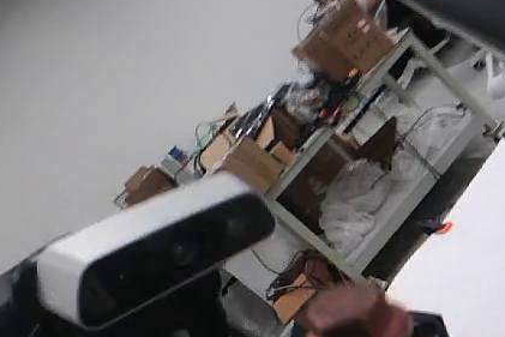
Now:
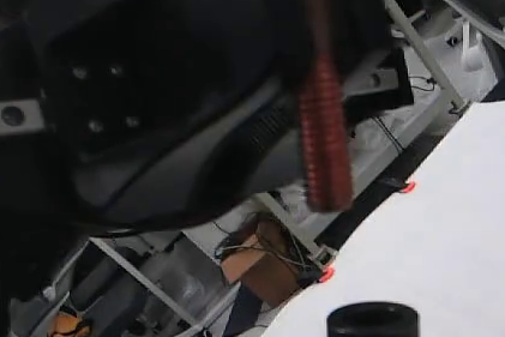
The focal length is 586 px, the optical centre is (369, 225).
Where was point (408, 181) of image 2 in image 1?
[444, 221]
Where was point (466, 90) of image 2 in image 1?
[497, 113]
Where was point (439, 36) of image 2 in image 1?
[464, 62]
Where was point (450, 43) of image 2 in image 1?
[476, 68]
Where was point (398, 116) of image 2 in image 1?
[433, 144]
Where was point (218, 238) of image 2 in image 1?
[269, 279]
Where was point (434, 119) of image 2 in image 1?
[469, 142]
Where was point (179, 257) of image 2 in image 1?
[234, 301]
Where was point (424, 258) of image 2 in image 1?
[467, 301]
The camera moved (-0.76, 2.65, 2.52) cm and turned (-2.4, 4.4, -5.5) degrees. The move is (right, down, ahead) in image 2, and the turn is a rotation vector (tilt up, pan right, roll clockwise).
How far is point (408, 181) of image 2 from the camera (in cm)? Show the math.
Same point in image 1: (444, 221)
Lens distortion: small
Corrected for the turn = (444, 221) rotated by (2.4, -4.4, 5.5) degrees = (400, 202)
Parallax in y = 202 - 181 = 21 px
Pixels from centre = 202 - 225 = -23 px
Depth = (focal length × move down - pixels from centre × move ahead) / parallax = (586 × 2.65 - (-23) × 2.52) / 21 = (1552.9 - (-57.96)) / 21 = 1610.86 / 21 = 76.7 cm
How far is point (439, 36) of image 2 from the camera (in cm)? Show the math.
Same point in image 1: (464, 62)
Lens distortion: small
Corrected for the turn = (464, 62) rotated by (2.4, -4.4, 5.5) degrees = (436, 45)
Parallax in y = 45 - 36 = 9 px, too small to triangulate
Estimated depth ≈ 336.1 cm
